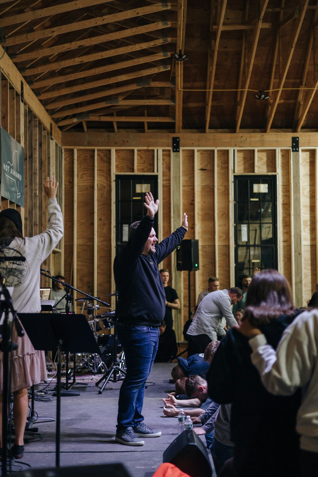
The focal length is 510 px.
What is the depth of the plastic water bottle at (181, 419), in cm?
411.7
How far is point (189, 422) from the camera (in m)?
3.82
